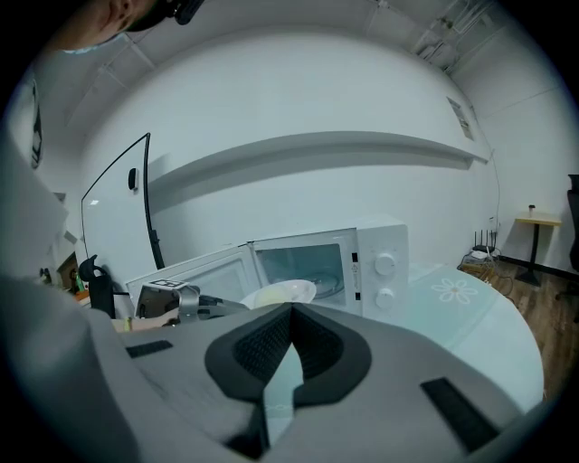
**From the viewpoint of this shot, is the microwave at (380, 263) under 10 cm away?
A: No
B: Yes**
A

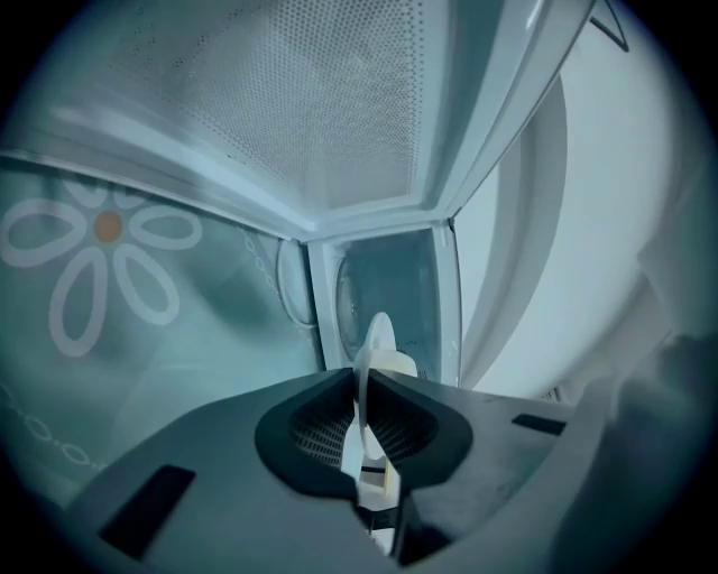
**From the viewpoint of this shot, is the point at (277, 195) under 11 cm away?
A: No
B: Yes**
A

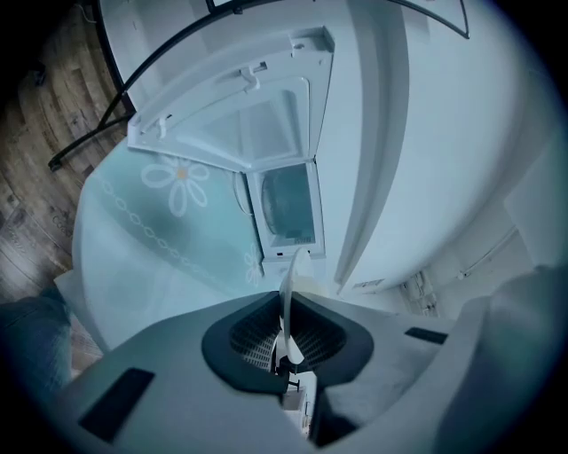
**From the viewpoint of this shot, is the point at (292, 299) under 20 cm away?
A: Yes
B: No**
A

